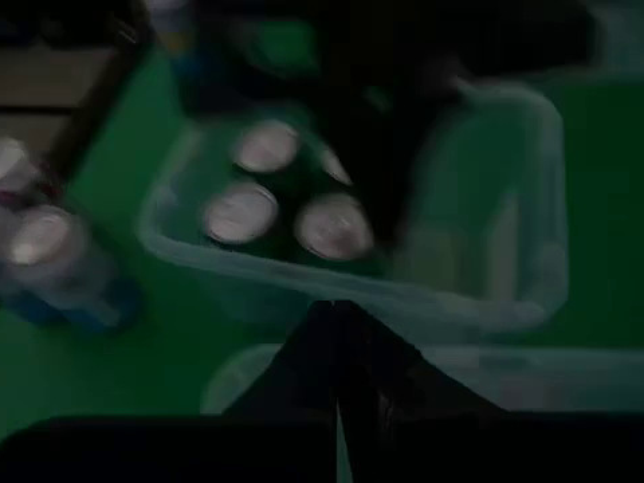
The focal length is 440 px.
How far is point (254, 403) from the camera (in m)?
0.059
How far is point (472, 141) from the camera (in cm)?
34.8
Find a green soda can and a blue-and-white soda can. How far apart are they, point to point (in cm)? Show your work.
Green soda can: pixel (273, 156), depth ≈ 34.4 cm
Blue-and-white soda can: pixel (63, 267), depth ≈ 33.2 cm
Gap in the image plane ≈ 18.3 cm
Depth gap = 34.4 - 33.2 = 1.2 cm
Total distance = √(gap in the image plane² + depth gap²) = √(18.3² + 1.2²) = 18.3 cm
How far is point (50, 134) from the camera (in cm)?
202.7
